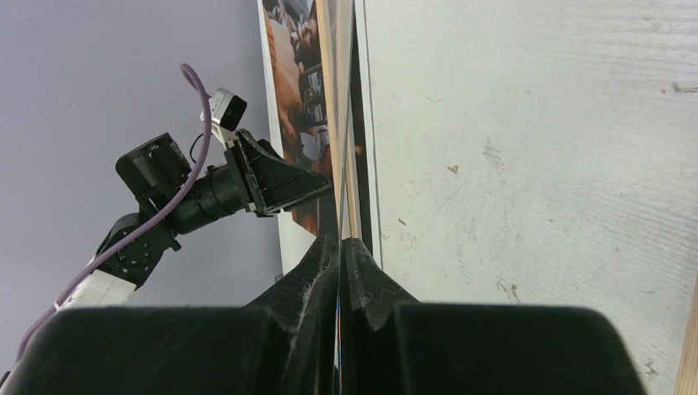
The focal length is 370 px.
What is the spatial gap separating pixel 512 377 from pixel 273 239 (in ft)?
2.602

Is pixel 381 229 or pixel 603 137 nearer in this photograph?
pixel 603 137

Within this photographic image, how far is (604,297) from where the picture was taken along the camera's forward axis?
19.6 cm

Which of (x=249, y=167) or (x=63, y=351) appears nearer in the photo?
(x=63, y=351)

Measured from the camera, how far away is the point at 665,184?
162 mm

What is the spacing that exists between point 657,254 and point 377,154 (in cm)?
23.6

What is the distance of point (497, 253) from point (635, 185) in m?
0.100

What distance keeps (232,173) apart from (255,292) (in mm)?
488

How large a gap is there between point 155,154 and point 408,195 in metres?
0.282

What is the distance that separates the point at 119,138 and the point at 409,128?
19.78 inches

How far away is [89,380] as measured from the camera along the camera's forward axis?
0.096ft

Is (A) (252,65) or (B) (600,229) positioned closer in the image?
(B) (600,229)

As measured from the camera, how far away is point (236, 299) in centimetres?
81.0

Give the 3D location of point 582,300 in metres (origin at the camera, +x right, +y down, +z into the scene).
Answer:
(0.133, 0.059, 0.208)

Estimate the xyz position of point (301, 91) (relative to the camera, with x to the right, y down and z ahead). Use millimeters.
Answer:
(-64, -143, 493)

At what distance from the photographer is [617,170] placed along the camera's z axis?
178 millimetres

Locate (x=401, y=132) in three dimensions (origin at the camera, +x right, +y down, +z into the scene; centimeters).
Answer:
(4.6, -5.8, 32.3)

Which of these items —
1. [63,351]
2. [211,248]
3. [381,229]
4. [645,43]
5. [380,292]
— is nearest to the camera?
[63,351]

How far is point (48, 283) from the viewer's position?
604 millimetres

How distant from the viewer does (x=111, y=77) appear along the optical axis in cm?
54.7

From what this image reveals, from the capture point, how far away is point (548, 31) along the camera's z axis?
0.633 feet

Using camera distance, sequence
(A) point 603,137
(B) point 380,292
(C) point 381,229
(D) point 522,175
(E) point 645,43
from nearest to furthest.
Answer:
(B) point 380,292 → (E) point 645,43 → (A) point 603,137 → (D) point 522,175 → (C) point 381,229

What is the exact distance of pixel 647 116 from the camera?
0.163 m
